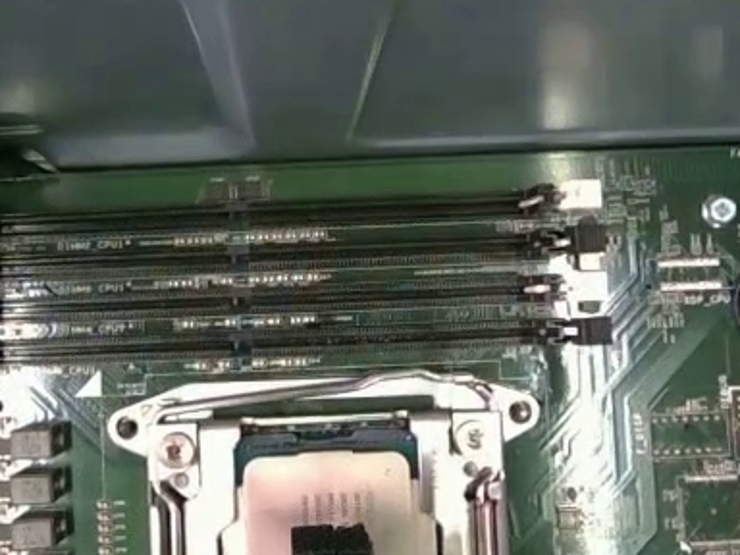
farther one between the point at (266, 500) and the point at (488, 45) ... The point at (266, 500)
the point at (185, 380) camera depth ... 7.1 inches
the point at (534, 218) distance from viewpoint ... 7.4 inches
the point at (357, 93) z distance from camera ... 5.6 inches
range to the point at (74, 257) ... 7.0 inches
